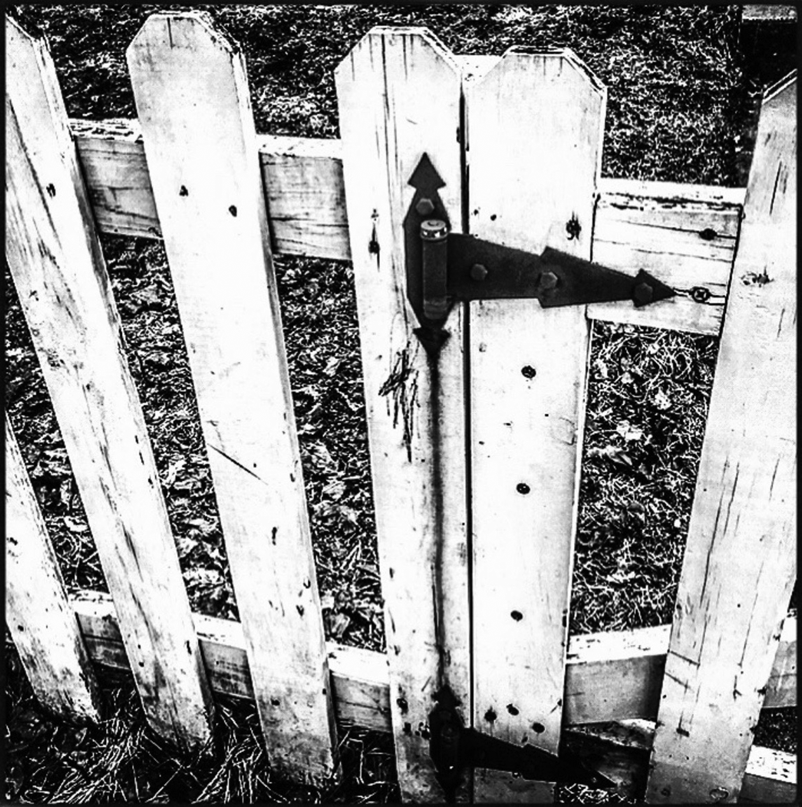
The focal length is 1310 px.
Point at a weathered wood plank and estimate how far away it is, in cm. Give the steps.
Pixel: (409, 378)
Edges: (391, 33), (431, 796)
Span in pixels = sqrt((431 - 391)^2 + (796 - 33)^2) = 764 px
Actual span ≈ 76.0 cm
Depth = focal length * actual span / span in pixels = 1310 * 76.0 / 764 = 130.3 cm
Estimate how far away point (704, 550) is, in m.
1.360
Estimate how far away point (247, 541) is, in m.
1.476
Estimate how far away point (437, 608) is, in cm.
147.1
